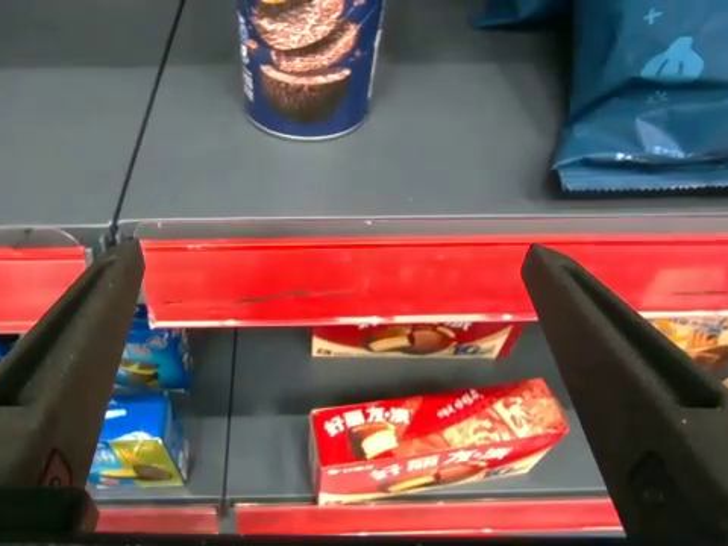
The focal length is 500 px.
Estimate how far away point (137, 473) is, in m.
0.51
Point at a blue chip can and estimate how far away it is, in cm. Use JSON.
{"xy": [307, 61], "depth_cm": 21.7}
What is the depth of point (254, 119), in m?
0.25
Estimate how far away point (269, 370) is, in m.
0.62
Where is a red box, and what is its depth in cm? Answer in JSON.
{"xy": [440, 440], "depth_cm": 46.7}
